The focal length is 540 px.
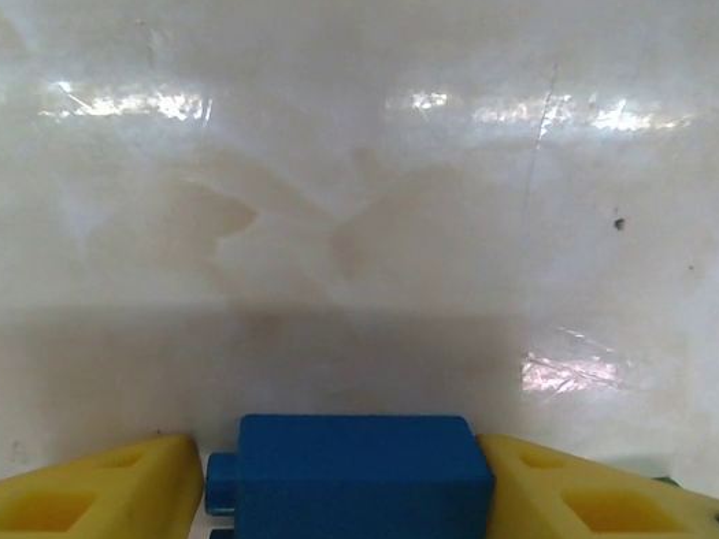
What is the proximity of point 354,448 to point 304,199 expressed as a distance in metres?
0.04

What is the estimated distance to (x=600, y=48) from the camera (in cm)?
7.6

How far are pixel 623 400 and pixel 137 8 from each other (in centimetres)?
9.9

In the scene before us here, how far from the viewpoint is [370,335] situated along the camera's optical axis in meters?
0.09

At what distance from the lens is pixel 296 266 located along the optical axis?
8.1 centimetres

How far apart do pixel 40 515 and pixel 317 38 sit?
7.3cm

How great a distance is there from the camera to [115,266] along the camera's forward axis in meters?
0.08

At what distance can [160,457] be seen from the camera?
3.04 inches

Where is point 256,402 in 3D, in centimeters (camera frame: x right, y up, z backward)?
(-1.7, -2.2, -8.8)

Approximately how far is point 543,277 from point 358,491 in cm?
4.3

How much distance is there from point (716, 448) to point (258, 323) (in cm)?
8.9

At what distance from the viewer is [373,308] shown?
0.09 m

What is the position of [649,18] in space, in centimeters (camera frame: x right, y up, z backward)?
(4.0, 3.4, -7.5)

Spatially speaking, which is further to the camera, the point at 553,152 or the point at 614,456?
the point at 614,456

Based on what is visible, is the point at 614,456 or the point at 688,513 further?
the point at 614,456

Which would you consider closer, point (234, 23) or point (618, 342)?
point (234, 23)

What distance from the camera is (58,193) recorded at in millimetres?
72

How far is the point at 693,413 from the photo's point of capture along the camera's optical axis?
10.1cm

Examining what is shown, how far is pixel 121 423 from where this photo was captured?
0.09 m

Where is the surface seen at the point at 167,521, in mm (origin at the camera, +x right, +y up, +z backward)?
(-28, -37, -77)

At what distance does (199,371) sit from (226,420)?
1.0cm
